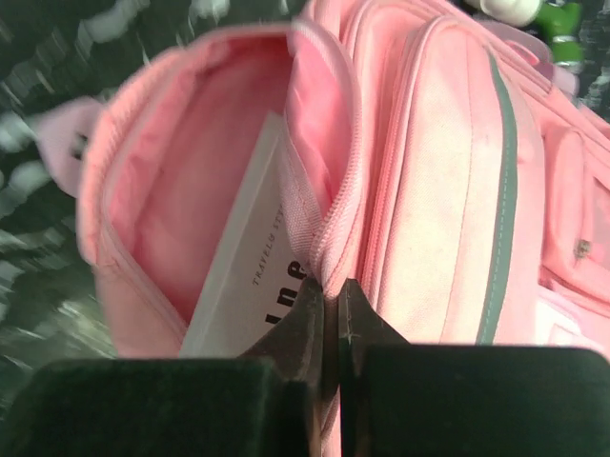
Let me know the depth of the surface at (239, 217).
(A) 18 centimetres
(B) 13 centimetres
(C) 26 centimetres
Answer: (A)
Let me know the depth of the surface at (177, 323).
(A) 32 centimetres
(B) 19 centimetres
Answer: (B)
Let me know the depth of the surface at (123, 164).
(A) 20 centimetres
(B) 10 centimetres
(C) 3 centimetres
(D) 5 centimetres
Answer: (A)
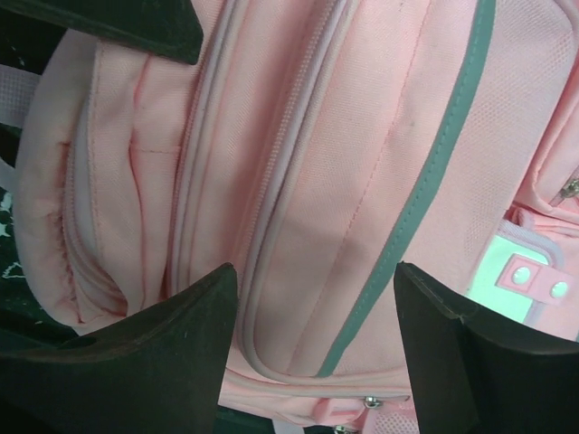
Let me know the depth of the surface at (561, 43).
(A) 27 centimetres
(B) 43 centimetres
(C) 17 centimetres
(D) 67 centimetres
Answer: (C)
Let me know the depth of the surface at (241, 219).
(A) 7 centimetres
(B) 16 centimetres
Answer: (B)
Let me know the depth of the surface at (183, 149).
(A) 15 centimetres
(B) 7 centimetres
Answer: (A)
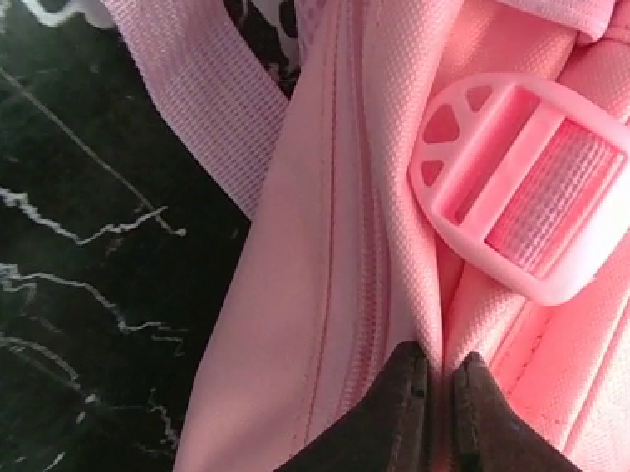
Let me know the depth of the surface at (451, 92).
(A) 22 centimetres
(B) 6 centimetres
(C) 41 centimetres
(D) 12 centimetres
Answer: (D)
Let me know the depth of the surface at (123, 47).
(A) 15 centimetres
(B) 30 centimetres
Answer: (A)
Let me know the depth of the surface at (17, 168).
(A) 15 centimetres
(B) 9 centimetres
Answer: (A)
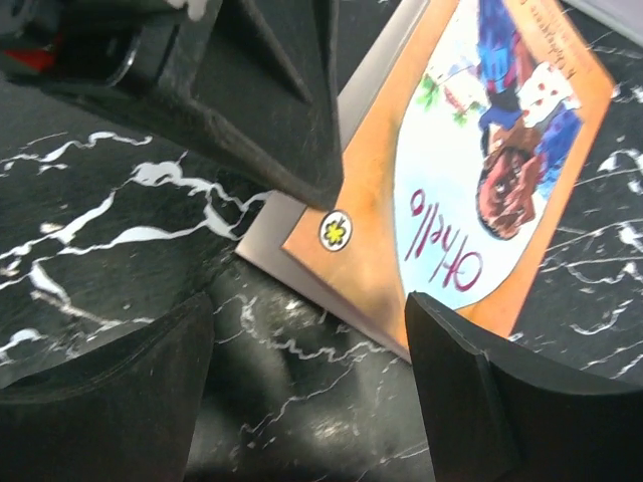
Let me know the depth of the surface at (486, 272).
(A) 11 centimetres
(B) 35 centimetres
(C) 19 centimetres
(D) 65 centimetres
Answer: (C)
Let me know the depth of the surface at (606, 282).
(A) 13 centimetres
(B) 23 centimetres
Answer: (B)
Let me know the depth of the surface at (545, 231).
(A) 46 centimetres
(B) 22 centimetres
Answer: (B)
